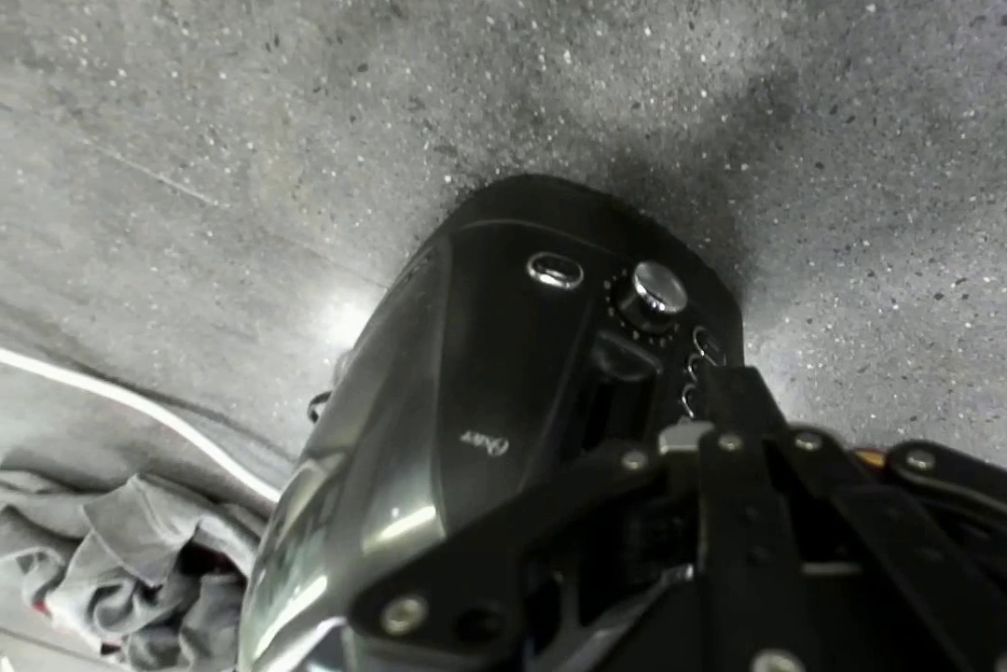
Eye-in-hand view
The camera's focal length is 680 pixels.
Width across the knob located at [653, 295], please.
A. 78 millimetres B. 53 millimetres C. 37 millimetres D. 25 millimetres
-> D
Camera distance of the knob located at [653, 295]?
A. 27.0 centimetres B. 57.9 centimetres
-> A
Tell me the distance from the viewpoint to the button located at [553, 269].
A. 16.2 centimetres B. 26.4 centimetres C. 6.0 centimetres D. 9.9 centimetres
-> B
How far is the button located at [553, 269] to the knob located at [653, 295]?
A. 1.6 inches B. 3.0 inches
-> A
